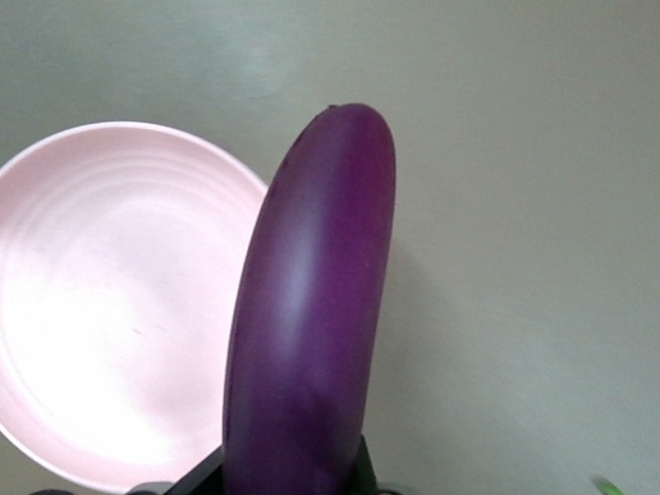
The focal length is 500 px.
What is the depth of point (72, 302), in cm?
28.2
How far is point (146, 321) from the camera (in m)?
0.28
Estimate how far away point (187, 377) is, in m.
0.28
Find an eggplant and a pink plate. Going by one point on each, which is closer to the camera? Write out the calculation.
Eggplant: pixel (307, 338), depth ≈ 11.1 cm
Pink plate: pixel (77, 314), depth ≈ 28.3 cm
Depths: 11.1 < 28.3
Closer to the camera: eggplant
